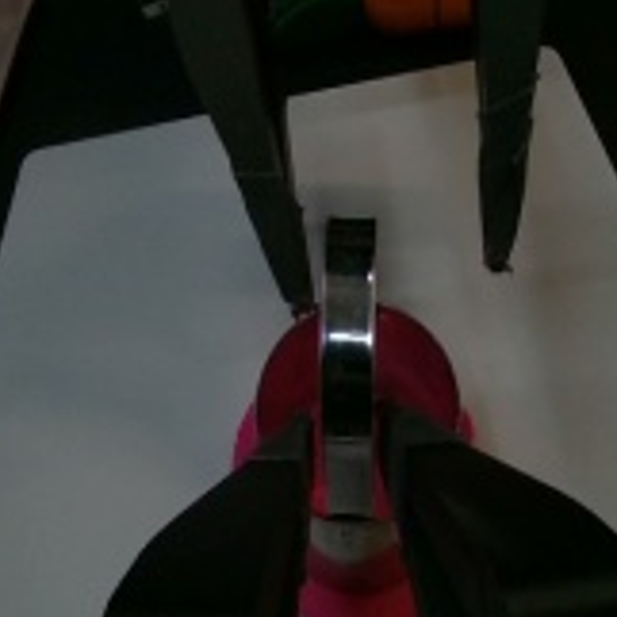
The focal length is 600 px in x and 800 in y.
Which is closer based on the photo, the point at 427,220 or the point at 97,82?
the point at 427,220

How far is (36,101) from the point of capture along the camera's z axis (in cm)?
30.1

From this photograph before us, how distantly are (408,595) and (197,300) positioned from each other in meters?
0.113

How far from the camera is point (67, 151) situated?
276 millimetres

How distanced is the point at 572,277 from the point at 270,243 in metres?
0.108

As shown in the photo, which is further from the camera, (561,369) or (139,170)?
(139,170)

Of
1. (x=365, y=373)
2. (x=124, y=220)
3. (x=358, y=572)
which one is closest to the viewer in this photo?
(x=365, y=373)

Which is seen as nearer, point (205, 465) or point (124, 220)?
point (205, 465)

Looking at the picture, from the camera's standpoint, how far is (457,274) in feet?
0.695

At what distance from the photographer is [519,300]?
0.664ft

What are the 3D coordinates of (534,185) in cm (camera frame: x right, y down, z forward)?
(8.6, -3.5, 22.7)

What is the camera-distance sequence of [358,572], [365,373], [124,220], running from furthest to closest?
1. [124,220]
2. [358,572]
3. [365,373]

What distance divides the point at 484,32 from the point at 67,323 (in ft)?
0.538

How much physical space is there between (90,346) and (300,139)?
0.107 metres

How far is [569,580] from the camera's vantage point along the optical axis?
2.83 inches

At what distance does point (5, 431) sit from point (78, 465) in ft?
0.104

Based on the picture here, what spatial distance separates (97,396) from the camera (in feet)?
0.680

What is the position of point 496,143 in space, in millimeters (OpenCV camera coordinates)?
(49, -32, 155)

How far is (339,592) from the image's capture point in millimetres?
151

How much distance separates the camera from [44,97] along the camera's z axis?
0.990 feet

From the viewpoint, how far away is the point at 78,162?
0.890 feet

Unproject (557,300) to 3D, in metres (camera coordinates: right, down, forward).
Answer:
(0.084, -0.002, 0.200)
